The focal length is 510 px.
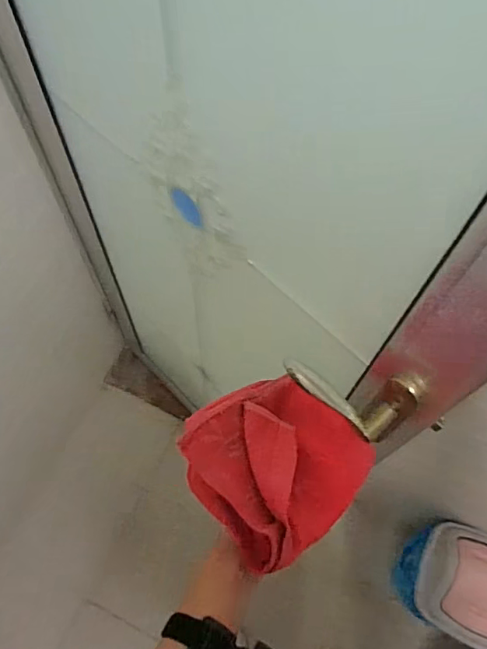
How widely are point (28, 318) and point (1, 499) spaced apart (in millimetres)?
519

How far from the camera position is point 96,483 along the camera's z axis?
1.490 metres

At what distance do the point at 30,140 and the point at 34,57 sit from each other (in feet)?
0.719

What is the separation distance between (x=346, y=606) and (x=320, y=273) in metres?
1.059

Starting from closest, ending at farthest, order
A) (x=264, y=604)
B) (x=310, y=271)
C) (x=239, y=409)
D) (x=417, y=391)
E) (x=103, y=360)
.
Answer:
(x=417, y=391)
(x=239, y=409)
(x=310, y=271)
(x=264, y=604)
(x=103, y=360)

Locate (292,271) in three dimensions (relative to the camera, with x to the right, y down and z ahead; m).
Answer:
(0.057, -0.060, 0.588)

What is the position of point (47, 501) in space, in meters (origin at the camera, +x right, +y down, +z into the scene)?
(-0.534, 0.481, 1.397)

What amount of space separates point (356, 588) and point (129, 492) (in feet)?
2.275

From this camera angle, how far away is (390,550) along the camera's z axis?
4.416 feet

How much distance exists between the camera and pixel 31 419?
1313 millimetres

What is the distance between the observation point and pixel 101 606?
4.784 feet

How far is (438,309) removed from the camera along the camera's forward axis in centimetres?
37.1

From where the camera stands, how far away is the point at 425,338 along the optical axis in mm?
406

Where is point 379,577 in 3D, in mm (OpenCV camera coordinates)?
(352, 654, 1330)

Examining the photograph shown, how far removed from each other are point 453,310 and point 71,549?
140.5 cm

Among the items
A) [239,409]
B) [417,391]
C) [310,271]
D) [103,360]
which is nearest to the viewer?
[417,391]

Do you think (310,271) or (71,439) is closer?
(310,271)

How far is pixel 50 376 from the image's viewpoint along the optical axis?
1291mm

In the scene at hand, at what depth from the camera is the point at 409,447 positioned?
1.387 metres

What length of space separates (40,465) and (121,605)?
0.481 meters

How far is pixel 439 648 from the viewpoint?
1.276m

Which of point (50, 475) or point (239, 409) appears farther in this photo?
point (50, 475)

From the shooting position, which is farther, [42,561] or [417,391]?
[42,561]
